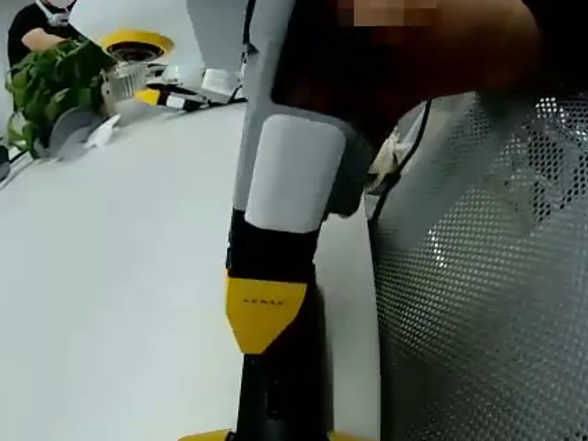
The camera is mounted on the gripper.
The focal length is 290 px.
measured depth of the spot at <338, 259> - 195 mm
the black remote near <273, 409> → the white table near <73, 347> length - 134 mm
d(the spot at <525, 268>, the spot at <344, 408>) - 102 mm
the white table near <73, 347> observed depth - 129 mm
distance camera to the black remote near <273, 409> - 97 mm
Euclidean distance the spot at <338, 259> to the spot at <423, 419> - 117 mm
